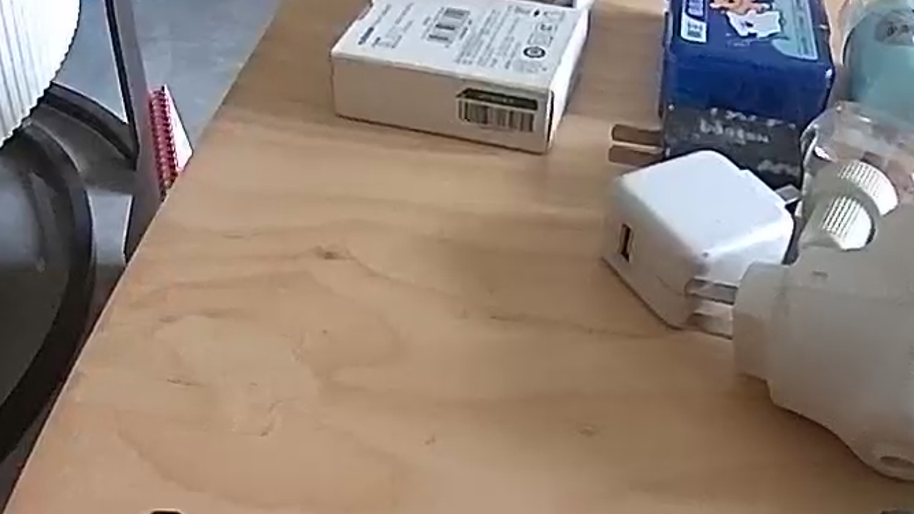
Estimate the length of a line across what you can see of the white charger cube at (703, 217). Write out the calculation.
Physical size ≈ 4.8 cm
Endpoints: (619, 276), (759, 179)
Size in pixels = sqrt((759 - 619)^2 + (276 - 179)^2) = 170 px
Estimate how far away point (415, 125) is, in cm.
33.2
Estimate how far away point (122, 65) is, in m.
0.794
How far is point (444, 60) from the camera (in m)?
0.321
